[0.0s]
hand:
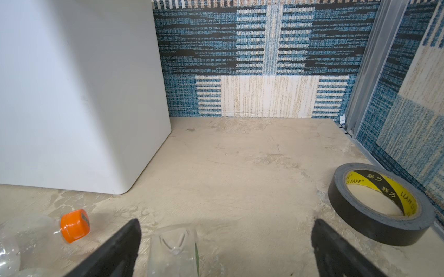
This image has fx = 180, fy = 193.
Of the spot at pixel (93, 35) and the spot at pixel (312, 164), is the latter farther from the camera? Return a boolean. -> True
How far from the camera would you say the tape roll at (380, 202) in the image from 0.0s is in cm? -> 25.2 cm.
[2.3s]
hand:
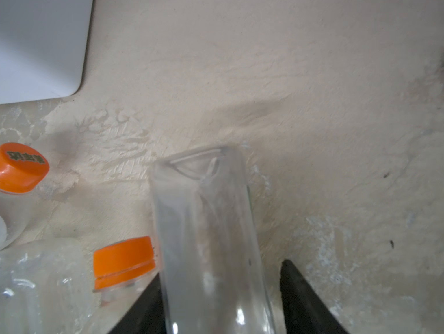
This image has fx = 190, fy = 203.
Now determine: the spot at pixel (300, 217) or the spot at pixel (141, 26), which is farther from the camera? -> The spot at pixel (141, 26).
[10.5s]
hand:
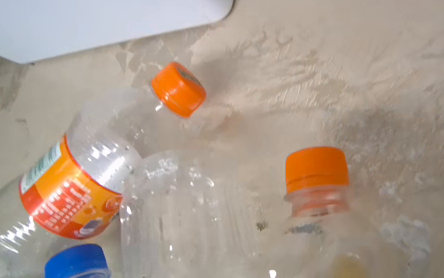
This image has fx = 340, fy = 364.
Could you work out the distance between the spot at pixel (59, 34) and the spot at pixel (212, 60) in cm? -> 14.5 cm.
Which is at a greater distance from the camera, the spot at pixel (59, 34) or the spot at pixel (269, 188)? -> The spot at pixel (59, 34).
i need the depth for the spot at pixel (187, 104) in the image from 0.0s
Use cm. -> 51.2 cm.
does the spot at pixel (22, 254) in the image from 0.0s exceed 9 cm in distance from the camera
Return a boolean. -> True
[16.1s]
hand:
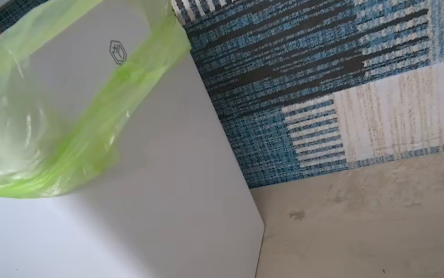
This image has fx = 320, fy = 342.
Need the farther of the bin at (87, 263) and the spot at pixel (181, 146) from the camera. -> The spot at pixel (181, 146).
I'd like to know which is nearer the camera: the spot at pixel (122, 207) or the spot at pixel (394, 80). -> The spot at pixel (122, 207).
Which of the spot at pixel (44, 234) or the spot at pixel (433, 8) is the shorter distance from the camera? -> The spot at pixel (44, 234).
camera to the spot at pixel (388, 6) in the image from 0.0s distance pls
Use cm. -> 33.2 cm.
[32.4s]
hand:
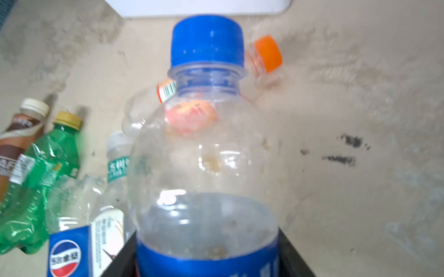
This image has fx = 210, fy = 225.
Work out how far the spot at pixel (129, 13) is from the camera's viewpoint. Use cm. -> 29.5 cm.
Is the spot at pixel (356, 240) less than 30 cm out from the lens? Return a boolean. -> True
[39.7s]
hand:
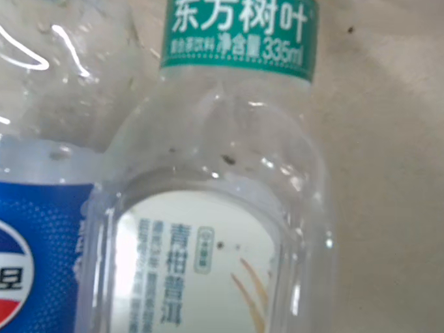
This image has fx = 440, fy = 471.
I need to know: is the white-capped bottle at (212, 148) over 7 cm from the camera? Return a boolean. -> True
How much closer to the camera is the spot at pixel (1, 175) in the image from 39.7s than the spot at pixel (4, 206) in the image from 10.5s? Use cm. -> 14.4 cm.
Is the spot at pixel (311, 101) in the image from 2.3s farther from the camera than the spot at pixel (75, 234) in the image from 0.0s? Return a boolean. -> False
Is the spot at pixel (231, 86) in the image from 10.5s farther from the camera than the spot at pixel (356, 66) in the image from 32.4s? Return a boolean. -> True
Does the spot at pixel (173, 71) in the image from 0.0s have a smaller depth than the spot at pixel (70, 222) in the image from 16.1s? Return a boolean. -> False
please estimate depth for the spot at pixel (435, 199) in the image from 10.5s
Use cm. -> 14.8 cm.
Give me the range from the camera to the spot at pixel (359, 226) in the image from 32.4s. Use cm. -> 17.0 cm.
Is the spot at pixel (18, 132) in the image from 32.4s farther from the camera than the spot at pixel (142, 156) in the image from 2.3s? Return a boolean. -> True
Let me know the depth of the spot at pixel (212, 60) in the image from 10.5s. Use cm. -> 26.3 cm.
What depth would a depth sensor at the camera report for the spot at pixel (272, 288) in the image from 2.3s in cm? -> 12.3 cm.
